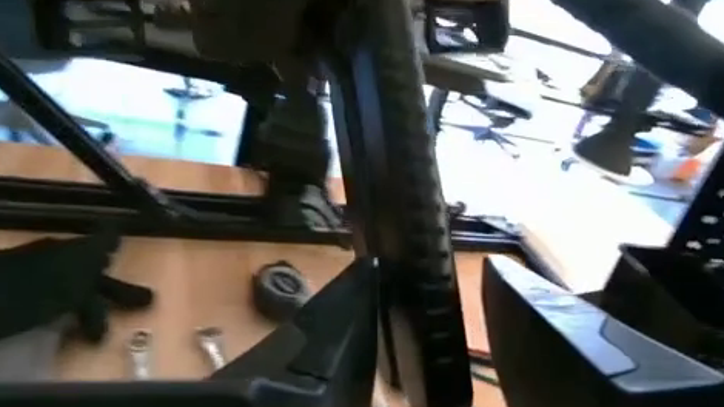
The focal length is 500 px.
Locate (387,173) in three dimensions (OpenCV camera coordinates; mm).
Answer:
(5, -6, 104)

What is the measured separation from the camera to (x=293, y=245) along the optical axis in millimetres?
621

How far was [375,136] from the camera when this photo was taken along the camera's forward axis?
106 mm

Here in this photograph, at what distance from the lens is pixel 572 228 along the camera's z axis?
91.4cm

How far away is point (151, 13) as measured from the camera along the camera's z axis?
179 mm

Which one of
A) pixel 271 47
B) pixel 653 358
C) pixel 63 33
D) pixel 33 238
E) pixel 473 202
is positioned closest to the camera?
pixel 653 358

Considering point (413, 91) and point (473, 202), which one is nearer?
point (413, 91)

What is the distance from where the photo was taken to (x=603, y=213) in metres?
1.031

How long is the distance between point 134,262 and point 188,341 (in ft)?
0.398

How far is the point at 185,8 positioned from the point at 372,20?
10.0 cm

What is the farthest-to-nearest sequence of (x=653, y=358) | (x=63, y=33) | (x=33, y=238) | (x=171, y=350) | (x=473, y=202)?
(x=473, y=202), (x=33, y=238), (x=171, y=350), (x=63, y=33), (x=653, y=358)

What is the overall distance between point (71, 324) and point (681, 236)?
524 mm

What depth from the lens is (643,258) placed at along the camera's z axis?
15.21 inches

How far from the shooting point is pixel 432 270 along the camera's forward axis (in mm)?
100

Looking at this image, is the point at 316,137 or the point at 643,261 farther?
the point at 316,137

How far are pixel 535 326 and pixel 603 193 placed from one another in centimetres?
120.1

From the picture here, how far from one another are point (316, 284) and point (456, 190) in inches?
16.61

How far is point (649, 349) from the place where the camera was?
6.3cm

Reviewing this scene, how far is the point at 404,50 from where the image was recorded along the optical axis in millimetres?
105

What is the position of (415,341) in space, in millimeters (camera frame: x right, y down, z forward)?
(11, 28, 101)

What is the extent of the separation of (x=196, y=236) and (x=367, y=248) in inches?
19.74

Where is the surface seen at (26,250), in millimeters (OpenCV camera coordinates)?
(-290, 40, 444)

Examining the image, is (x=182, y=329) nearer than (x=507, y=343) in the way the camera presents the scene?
No
